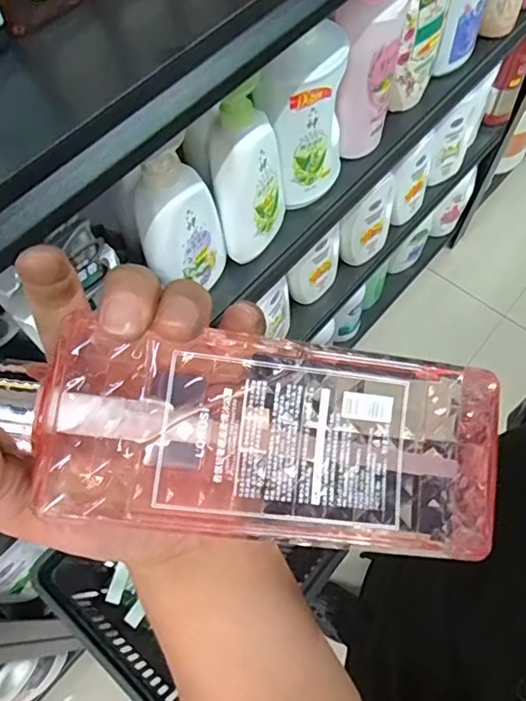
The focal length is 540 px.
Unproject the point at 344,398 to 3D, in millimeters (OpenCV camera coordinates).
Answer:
(31, 18, 202)

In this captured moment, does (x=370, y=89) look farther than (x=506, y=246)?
No

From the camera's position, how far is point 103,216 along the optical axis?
612 mm

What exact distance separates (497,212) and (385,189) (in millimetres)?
1034

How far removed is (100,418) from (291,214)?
1.902 feet

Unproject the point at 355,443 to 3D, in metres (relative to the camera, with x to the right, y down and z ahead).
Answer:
(0.035, 0.035, 0.201)

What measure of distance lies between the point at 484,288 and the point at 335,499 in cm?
194.4

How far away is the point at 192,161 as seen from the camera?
614 mm

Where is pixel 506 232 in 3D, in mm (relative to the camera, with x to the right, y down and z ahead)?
(856, -414, 1885)

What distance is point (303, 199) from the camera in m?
0.721

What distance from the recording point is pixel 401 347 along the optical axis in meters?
1.766

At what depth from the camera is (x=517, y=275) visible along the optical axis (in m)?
1.939

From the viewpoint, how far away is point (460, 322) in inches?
68.14

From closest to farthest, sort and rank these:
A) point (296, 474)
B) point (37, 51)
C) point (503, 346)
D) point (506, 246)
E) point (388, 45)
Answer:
point (296, 474) → point (37, 51) → point (388, 45) → point (503, 346) → point (506, 246)

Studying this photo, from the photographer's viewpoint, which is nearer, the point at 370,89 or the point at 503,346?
the point at 370,89

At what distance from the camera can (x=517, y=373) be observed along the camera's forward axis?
5.733ft

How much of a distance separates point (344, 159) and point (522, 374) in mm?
1260

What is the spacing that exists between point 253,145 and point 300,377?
1.444ft

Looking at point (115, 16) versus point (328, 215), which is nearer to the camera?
point (115, 16)

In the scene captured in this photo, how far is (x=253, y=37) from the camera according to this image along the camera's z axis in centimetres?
40.4

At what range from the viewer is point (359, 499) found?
0.647 feet

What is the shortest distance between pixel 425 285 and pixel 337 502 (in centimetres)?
162.3

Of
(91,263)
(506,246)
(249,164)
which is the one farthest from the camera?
(506,246)
